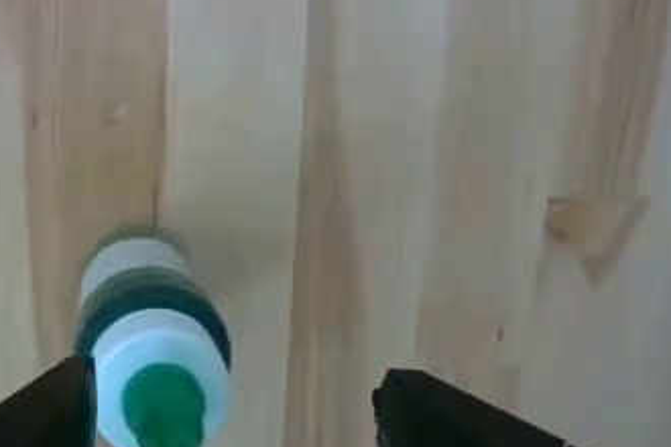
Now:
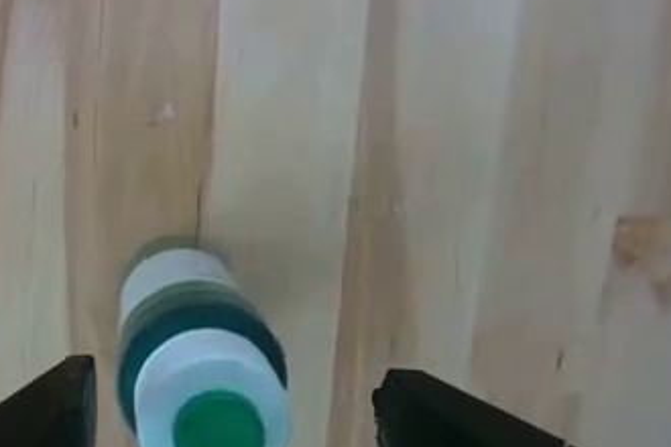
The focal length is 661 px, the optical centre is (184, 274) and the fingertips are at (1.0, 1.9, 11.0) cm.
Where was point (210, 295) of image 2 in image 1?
[161, 279]
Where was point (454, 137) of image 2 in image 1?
[393, 128]
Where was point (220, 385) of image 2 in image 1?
[165, 358]
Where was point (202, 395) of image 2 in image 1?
[148, 367]
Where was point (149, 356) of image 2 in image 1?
[102, 334]
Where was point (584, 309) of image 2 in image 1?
[520, 286]
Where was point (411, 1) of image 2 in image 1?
[349, 1]
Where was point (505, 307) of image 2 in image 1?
[447, 286]
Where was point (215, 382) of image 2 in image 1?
[161, 355]
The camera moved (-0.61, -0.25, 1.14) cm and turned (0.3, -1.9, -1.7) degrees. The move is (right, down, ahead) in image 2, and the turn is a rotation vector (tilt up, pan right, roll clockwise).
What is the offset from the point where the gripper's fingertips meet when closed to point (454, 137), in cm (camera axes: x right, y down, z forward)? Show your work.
In image 1: (393, 128)
Lens distortion: small
With the camera's turn undone = (393, 128) rotated by (-0.3, 1.9, 1.7) degrees = (421, 137)
Shift in x = 421 - 454 = -33 px
Pixels from centre = 421 - 184 = 237 px
Depth = (focal length * move right - pixels from centre * move ahead) / shift = (661 * (-0.61) - 237 * 1.14) / (-33) = (-403.21 - 270.18) / (-33) = -673.39 / (-33) = 20.4 cm
Right of the camera = (x - centre x) * depth / focal length = (454 - 184) * 20.4 / 661 = 8.3 cm
Down from the camera = (y - centre y) * depth / focal length = (137 - 274) * 20.4 / 661 = -4.2 cm
Offset = (right, down, depth) - fingertips = (8.3, -4.2, 20.4) - (1.0, 1.9, 11.0) = (7.3, -6.1, 9.4) cm
If I closed now, would that point be between the fingertips? no
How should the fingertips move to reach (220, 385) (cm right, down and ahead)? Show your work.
In image 1: (165, 358)
Lens distortion: small
With the camera's turn undone = (165, 358) rotated by (-0.3, 1.9, 1.7) degrees = (184, 361)
Shift in x = 184 - 220 = -36 px
Pixels from centre = 184 - 184 = 0 px
Depth = (focal length * move right - pixels from centre * move ahead) / shift = (661 * (-0.61) - 0 * 1.14) / (-36) = (-403.21 - 0) / (-36) = -403.21 / (-36) = 11.2 cm
Right of the camera = (x - centre x) * depth / focal length = (220 - 184) * 11.2 / 661 = 0.6 cm
Down from the camera = (y - centre y) * depth / focal length = (385 - 274) * 11.2 / 661 = 1.9 cm
Offset = (right, down, depth) - fingertips = (0.6, 1.9, 11.2) - (1.0, 1.9, 11.0) = (-0.4, 0.0, 0.2) cm
If I closed now, would that point be between the fingertips? yes
